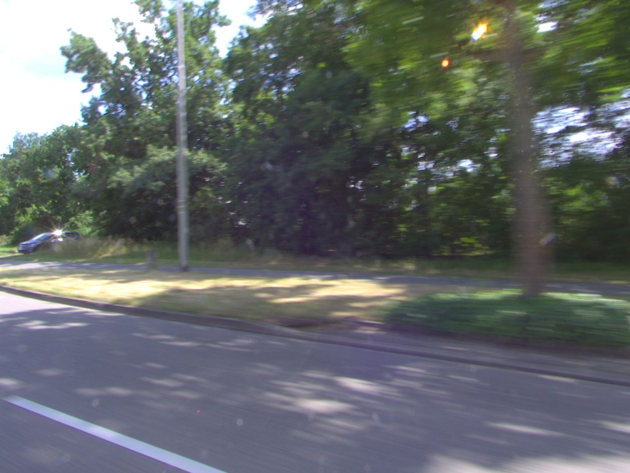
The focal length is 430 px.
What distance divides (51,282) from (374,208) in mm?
11917

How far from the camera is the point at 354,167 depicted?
17903mm

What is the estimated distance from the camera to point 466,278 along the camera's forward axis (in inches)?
468

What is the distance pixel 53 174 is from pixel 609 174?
55.7 metres

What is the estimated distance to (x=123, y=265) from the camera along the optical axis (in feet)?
62.1

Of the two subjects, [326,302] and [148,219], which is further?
[148,219]

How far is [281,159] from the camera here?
19.5m

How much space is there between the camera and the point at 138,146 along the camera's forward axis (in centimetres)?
2870

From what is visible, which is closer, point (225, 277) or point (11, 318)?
point (11, 318)

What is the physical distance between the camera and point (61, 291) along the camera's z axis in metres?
10.7

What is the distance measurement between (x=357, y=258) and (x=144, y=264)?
9.44 m

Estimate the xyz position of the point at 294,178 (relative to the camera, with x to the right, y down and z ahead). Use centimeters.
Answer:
(-83, -226, 1715)

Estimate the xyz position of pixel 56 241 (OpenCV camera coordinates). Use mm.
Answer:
(-17162, 350, 28224)

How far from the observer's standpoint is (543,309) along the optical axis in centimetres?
599

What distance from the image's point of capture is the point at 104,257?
75.7 ft

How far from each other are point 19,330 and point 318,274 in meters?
8.30

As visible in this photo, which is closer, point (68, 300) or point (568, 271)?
point (68, 300)

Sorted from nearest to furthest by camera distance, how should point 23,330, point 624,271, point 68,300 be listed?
point 23,330, point 68,300, point 624,271

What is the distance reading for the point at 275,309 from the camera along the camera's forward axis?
760cm

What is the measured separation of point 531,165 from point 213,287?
7.69 metres

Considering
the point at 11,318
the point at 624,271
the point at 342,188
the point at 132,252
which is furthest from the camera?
the point at 132,252

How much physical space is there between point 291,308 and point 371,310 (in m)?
1.41

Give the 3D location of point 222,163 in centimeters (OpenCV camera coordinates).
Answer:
(-541, -410, 2496)
